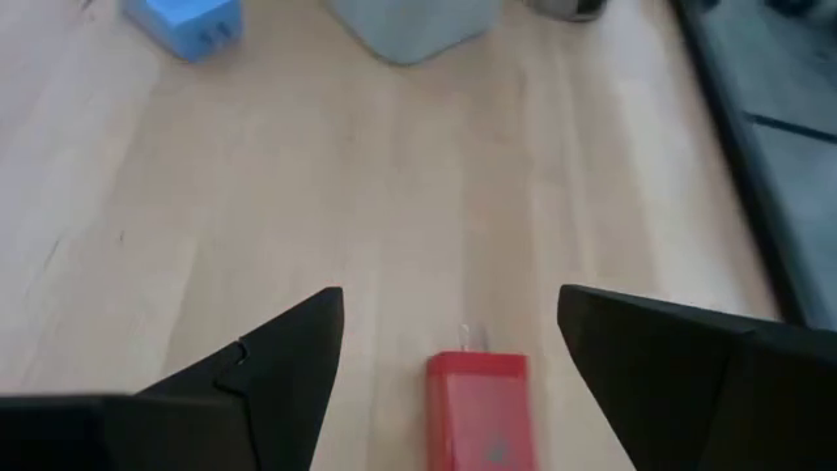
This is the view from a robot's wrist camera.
the light blue block at 192,25 lateral position vs fingertips = Left 14 cm
axial distance tip to the light blue block at 192,25 = 17 cm
Fingers up or down in cam image for the light blue block at 192,25 = Up
